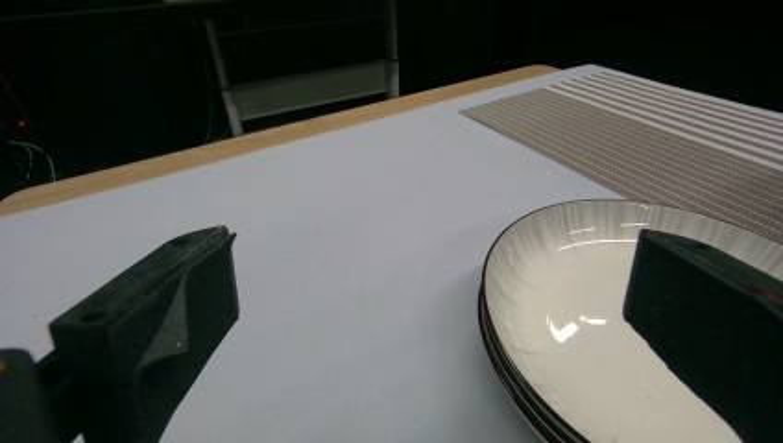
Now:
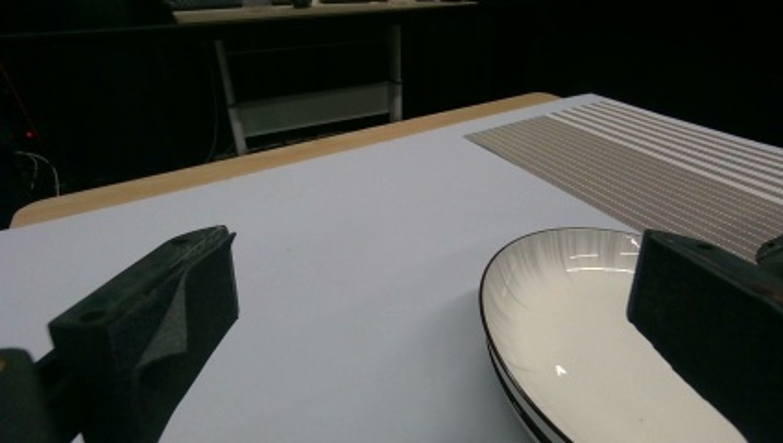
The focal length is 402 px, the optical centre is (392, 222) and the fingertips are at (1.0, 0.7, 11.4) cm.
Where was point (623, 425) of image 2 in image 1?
[630, 405]
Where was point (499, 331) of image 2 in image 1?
[502, 314]
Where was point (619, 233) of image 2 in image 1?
[627, 203]
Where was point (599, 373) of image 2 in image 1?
[605, 352]
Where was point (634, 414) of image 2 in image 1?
[642, 391]
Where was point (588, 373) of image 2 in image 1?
[594, 352]
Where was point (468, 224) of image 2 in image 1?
[467, 202]
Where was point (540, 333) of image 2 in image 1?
[545, 313]
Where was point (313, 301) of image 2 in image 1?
[308, 287]
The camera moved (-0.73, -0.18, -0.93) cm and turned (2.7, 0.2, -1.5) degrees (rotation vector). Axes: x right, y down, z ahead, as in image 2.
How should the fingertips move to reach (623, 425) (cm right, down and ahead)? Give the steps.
Same point in image 1: (630, 405)
Lens distortion: small
Corrected for the turn = (630, 405) rotated by (-2.7, -0.2, 1.5) degrees = (628, 434)
Shift in y = 434 − 425 = 9 px, too small to triangulate
Depth by eye ≈ 19.6 cm
Right of the camera ≈ 11.4 cm
Down from the camera ≈ 10.0 cm
Offset = (right, down, depth) − fingertips = (11.4, 10.0, 19.6) − (1.0, 0.7, 11.4) = (10.4, 9.3, 8.2) cm
Is that point where the fingertips would close? no
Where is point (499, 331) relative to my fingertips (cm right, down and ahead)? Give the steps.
Same point in image 1: (502, 314)
Lens distortion: small
Corrected for the turn = (502, 314) rotated by (-2.7, -0.2, 1.5) degrees = (499, 337)
Shift in y = 337 − 331 = 6 px, too small to triangulate
Depth by eye ≈ 21.8 cm
Right of the camera = (x − centre x) × depth / focal length = (499 − 392) × 21.8 / 402 = 5.8 cm
Down from the camera = (y − centre y) × depth / focal length = (331 − 222) × 21.8 / 402 = 5.9 cm
Offset = (right, down, depth) − fingertips = (5.8, 5.9, 21.8) − (1.0, 0.7, 11.4) = (4.8, 5.2, 10.4) cm
Is that point where the fingertips would close? no
